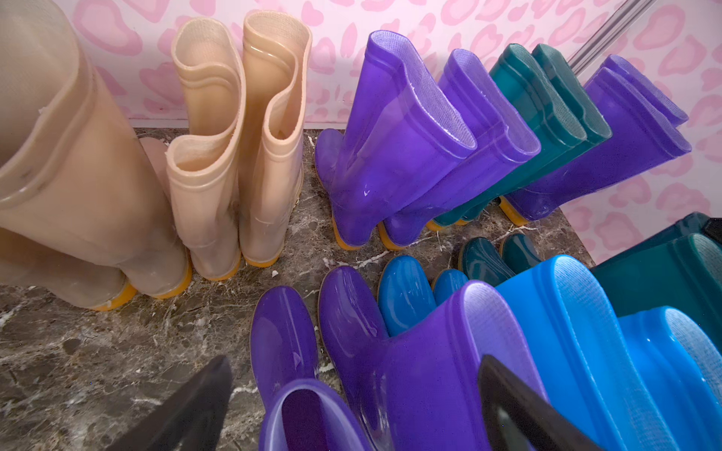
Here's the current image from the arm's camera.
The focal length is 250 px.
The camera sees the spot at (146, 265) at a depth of 25.8 cm.
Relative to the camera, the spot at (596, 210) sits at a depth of 65.9 cm.
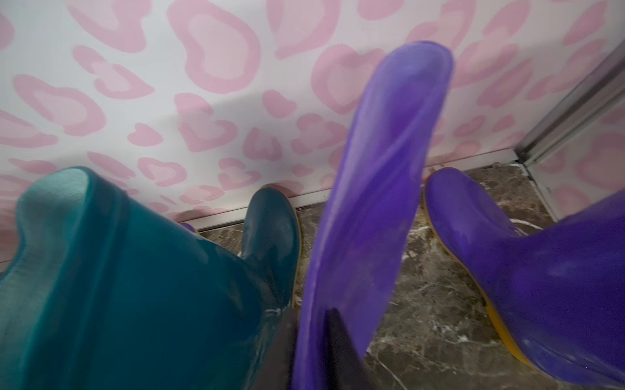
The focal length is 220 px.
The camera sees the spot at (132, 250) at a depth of 10.2 cm.
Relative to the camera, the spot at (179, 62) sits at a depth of 18.6 cm.
